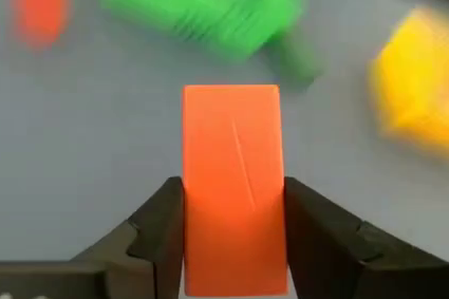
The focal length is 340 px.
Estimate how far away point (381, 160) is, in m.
0.29
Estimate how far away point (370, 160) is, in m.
0.28
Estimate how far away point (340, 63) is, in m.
0.34
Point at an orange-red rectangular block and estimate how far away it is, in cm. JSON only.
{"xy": [234, 174], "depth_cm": 9.4}
